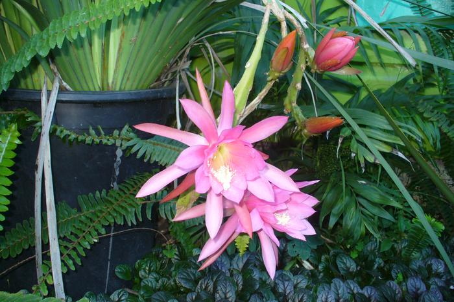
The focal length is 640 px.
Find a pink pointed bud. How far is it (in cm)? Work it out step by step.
Position in the image: (283, 56)
Opposite edges: (273, 78), (294, 30)
Apparent size = √((294 − 273)² + (78 − 30)²) = 52 px
Physical size ≈ 5.1 cm
Distance = focal length × physical size ÷ apparent size = 640 × 5.1 ÷ 52 = 62.8 cm
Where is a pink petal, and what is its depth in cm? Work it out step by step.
Position in the image: (172, 134)
Opposite edges: (135, 125), (207, 142)
Apparent size = √((207 − 135)² + (142 − 125)²) = 74 px
Physical size ≈ 6.8 cm
Distance = focal length × physical size ÷ apparent size = 640 × 6.8 ÷ 74 = 58.8 cm
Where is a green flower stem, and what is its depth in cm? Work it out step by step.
Position in the image: (250, 68)
Opposite edges: (235, 120), (270, 6)
Apparent size = √((270 − 235)² + (120 − 6)²) = 119 px
Physical size ≈ 11.3 cm
Distance = focal length × physical size ÷ apparent size = 640 × 11.3 ÷ 119 = 60.8 cm
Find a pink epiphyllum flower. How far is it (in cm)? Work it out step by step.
Position in the image: (220, 156)
Opposite edges: (137, 125), (296, 191)
Apparent size = √((296 − 137)² + (191 − 125)²) = 172 px
Physical size ≈ 15.6 cm
Distance = focal length × physical size ÷ apparent size = 640 × 15.6 ÷ 172 = 58.0 cm
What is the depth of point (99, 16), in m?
0.737
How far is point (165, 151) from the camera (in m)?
0.918
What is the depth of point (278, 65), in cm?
63.2
